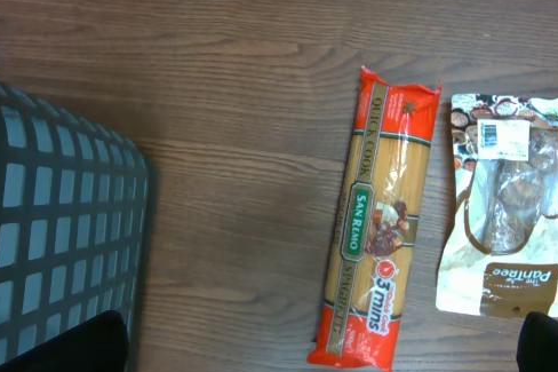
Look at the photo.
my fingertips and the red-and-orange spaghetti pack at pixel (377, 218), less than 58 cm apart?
yes
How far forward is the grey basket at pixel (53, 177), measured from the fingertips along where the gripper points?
around 15.7 cm
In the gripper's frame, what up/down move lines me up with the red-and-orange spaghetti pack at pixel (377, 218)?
10.4 cm down
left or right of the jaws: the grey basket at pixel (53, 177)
left
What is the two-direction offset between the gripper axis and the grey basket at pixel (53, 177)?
17.7 cm left, 2.2 cm down
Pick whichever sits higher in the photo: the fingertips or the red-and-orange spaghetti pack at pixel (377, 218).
the red-and-orange spaghetti pack at pixel (377, 218)
